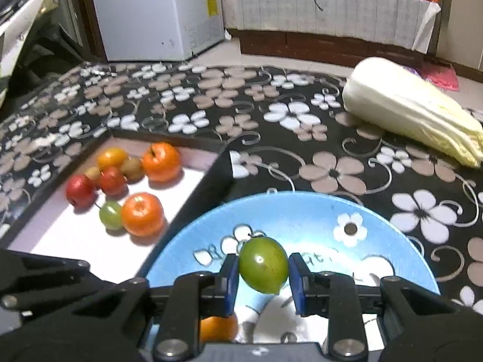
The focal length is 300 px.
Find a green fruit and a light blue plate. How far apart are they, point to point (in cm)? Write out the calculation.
Green fruit: pixel (262, 257), depth ≈ 14.4 cm
Light blue plate: pixel (336, 235), depth ≈ 24.1 cm
Gap in the image plane ≈ 6.2 cm
Depth gap = 24.1 - 14.4 = 9.7 cm
Total distance = sqrt(gap in the image plane^2 + depth gap^2) = sqrt(6.2^2 + 9.7^2) = 11.5 cm
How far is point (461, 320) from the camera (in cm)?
5.7
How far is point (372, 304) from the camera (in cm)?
8.6
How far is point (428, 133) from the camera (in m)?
0.319
